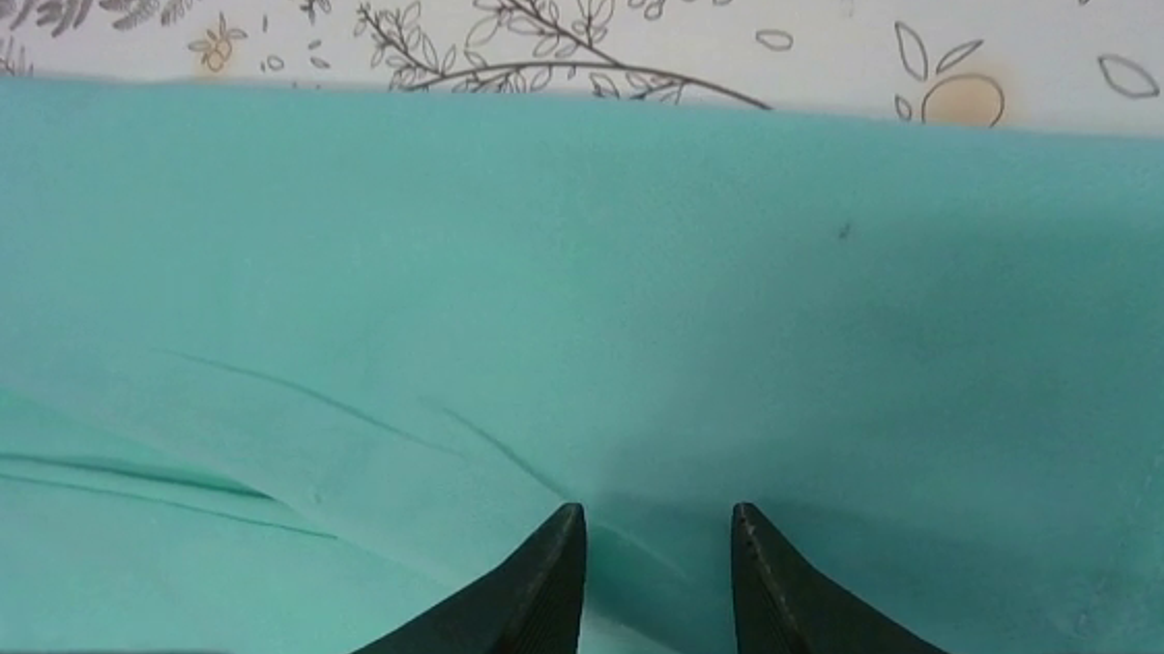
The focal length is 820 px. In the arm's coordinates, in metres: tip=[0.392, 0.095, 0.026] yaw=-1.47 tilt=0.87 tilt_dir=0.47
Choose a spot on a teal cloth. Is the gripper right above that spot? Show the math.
Teal cloth: pixel (324, 336)
Where the gripper would land: (668, 515)
Error right in the image ≈ -0.083 m
Error up in the image ≈ 0.036 m
Image right, in the arm's axes = (cos(yaw), sin(yaw)) = (cos(-1.47), sin(-1.47)) = (0.101, -0.995)
Image up, in the arm's axes = (-sin(yaw), cos(yaw)) = (0.995, 0.101)
Move = error right × image right + error up × image up = -0.083 × (0.101, -0.995) + 0.036 × (0.995, 0.101) = (0.027, 0.086) m
Goal = tip + move = (0.392, 0.095) + (0.027, 0.086) = (0.419, 0.181) m
Distance to move = √(0.027² + 0.086²) = 0.090 m
Lined up (within 0.02 m)? 0.090 ≥ 0.02, so no
